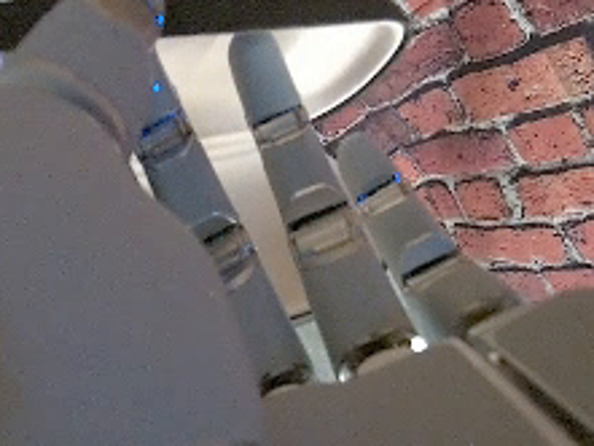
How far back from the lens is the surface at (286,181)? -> 12.5 cm.
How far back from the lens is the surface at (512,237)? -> 86.2 cm.
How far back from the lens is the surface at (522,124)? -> 73.3 cm.
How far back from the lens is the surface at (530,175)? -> 77.5 cm.
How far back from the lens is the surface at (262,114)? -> 13.8 cm.
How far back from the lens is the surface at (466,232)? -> 92.8 cm.
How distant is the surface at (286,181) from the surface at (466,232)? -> 83.9 cm.
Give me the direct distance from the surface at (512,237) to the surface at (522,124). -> 18.0 cm.
